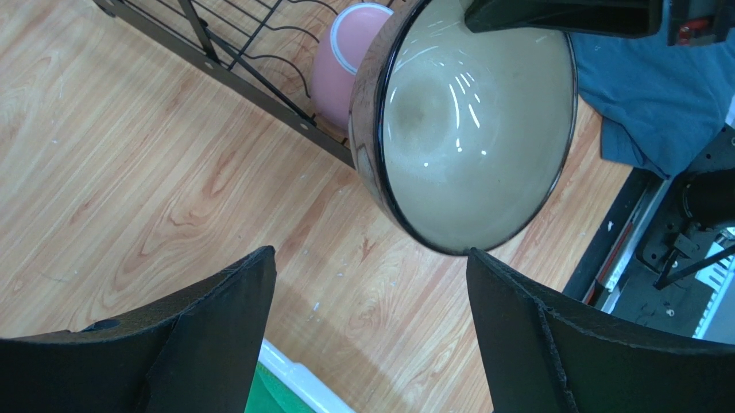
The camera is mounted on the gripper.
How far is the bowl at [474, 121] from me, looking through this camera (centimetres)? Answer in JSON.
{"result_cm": 21.9}
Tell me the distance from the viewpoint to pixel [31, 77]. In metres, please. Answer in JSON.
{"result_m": 0.345}
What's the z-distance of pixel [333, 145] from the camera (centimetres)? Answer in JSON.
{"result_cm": 33.2}
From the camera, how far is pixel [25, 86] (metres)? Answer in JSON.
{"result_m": 0.343}
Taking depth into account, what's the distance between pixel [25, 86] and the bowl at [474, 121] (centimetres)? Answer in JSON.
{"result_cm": 40.7}
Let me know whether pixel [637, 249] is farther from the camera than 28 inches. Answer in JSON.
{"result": false}
